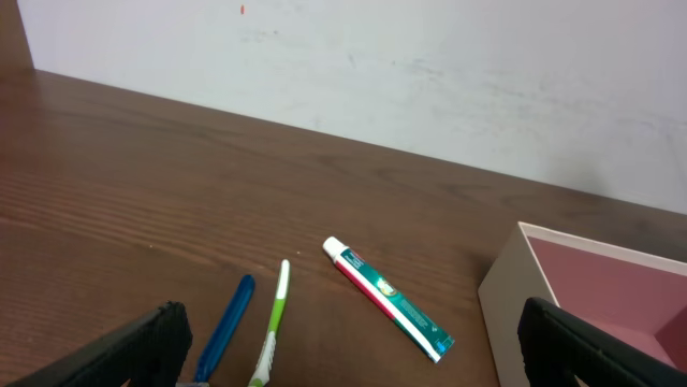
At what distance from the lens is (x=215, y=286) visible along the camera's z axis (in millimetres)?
296

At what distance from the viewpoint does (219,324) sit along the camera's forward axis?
259 millimetres

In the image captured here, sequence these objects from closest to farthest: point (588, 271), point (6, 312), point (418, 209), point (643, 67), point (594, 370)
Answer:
point (594, 370) < point (6, 312) < point (588, 271) < point (418, 209) < point (643, 67)

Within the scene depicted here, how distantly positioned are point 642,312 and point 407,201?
0.889ft

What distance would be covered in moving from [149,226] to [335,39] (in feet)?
1.22

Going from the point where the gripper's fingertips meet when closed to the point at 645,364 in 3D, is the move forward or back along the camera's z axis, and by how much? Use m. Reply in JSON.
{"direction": "back", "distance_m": 0.038}

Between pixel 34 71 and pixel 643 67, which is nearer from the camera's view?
pixel 643 67

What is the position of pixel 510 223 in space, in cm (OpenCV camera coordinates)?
(23.0, 4.0, 48.8)

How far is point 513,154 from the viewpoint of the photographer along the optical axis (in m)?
0.61

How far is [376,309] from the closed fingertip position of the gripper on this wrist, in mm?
229

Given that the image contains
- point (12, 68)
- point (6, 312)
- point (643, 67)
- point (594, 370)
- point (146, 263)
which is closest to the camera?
point (594, 370)

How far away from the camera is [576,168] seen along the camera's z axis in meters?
0.61

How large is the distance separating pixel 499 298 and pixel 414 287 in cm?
7.8

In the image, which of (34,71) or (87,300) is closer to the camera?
(87,300)

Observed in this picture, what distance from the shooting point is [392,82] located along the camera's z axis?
1.824 ft

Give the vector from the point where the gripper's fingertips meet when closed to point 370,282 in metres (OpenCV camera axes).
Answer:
(0.023, 0.045, 0.217)

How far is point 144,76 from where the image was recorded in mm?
585

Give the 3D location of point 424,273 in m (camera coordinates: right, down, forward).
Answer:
(0.081, 0.082, 0.364)

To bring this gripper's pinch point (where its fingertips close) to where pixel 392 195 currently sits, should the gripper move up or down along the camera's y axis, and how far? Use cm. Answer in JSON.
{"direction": "up", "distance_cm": 3.3}

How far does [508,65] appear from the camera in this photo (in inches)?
20.78

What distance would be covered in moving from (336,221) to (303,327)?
15.0 centimetres

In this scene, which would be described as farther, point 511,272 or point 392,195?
point 392,195

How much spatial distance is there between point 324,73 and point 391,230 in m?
0.29

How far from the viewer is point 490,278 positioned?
33.3 centimetres

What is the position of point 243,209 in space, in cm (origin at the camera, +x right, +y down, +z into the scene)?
(-11.6, 1.6, 39.1)

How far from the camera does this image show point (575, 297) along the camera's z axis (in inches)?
13.39

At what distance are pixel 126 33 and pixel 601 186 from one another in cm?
85.3
